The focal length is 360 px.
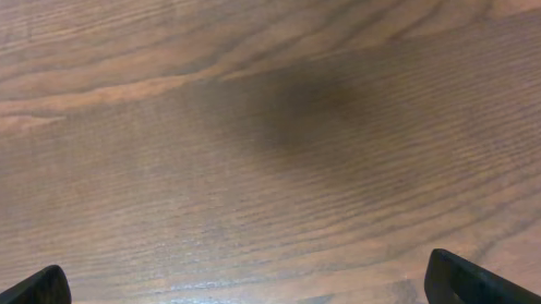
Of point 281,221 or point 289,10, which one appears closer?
point 281,221

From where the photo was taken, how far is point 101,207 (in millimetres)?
275

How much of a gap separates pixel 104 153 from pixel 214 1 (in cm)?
16.4

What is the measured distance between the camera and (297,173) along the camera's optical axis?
0.908ft

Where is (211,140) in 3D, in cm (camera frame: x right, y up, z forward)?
(-4.9, 1.0, 28.5)

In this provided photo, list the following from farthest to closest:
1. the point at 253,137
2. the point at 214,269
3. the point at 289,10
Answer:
the point at 289,10
the point at 253,137
the point at 214,269

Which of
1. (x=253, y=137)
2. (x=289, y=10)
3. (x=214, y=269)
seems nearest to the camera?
(x=214, y=269)

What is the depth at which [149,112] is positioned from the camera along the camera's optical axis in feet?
0.959

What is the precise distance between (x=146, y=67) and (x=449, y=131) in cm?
25.2

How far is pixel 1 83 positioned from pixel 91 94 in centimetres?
9.1

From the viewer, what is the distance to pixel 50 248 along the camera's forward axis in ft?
0.880

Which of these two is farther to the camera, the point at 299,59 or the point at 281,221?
the point at 299,59

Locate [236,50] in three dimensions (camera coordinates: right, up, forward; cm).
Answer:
(-3.0, 8.7, 30.3)

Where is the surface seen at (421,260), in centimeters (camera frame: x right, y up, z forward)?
(10.7, -7.8, 26.0)

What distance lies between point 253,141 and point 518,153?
196 mm

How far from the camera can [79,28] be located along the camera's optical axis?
0.313m

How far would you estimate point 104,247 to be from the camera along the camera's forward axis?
26.8 centimetres

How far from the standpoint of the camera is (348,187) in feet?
0.897

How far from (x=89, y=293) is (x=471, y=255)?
28.4cm

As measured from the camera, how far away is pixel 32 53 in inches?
12.17

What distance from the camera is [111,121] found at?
0.292 meters

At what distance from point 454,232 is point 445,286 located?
0.197 meters

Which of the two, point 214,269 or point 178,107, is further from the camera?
point 178,107
